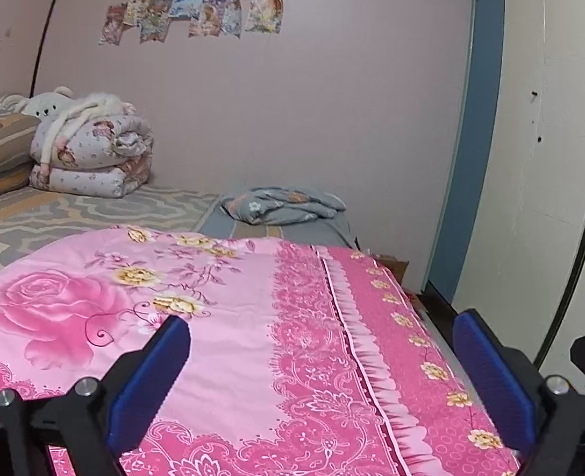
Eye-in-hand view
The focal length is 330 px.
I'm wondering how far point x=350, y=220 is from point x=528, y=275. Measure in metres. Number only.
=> 1.1
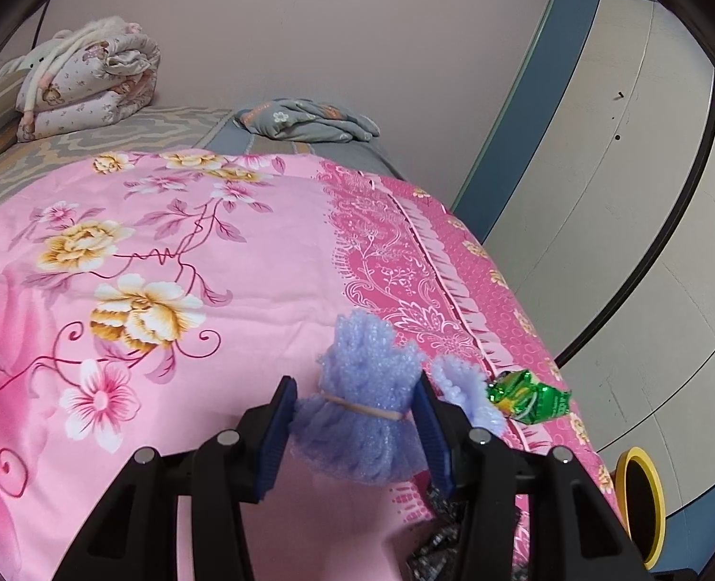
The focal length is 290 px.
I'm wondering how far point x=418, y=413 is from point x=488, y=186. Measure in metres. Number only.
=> 1.6
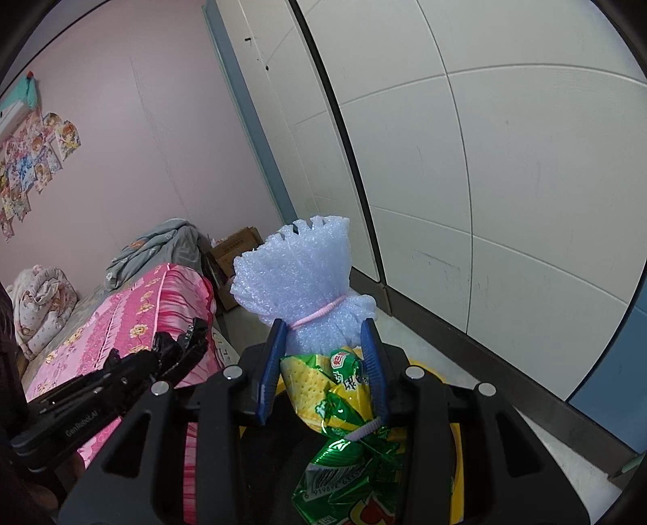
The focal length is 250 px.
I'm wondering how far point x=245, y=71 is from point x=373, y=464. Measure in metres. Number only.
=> 1.5
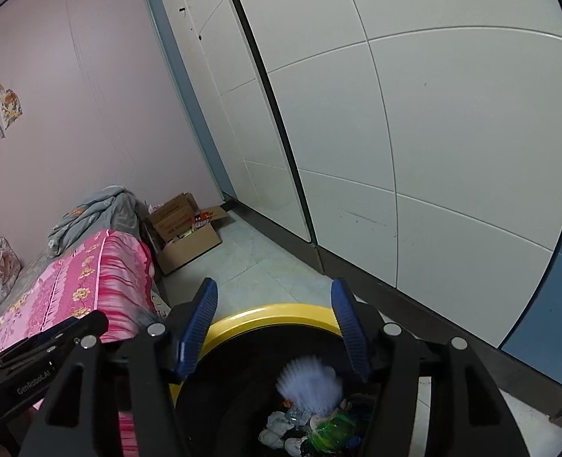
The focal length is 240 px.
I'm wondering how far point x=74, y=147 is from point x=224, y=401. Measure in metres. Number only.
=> 1.8
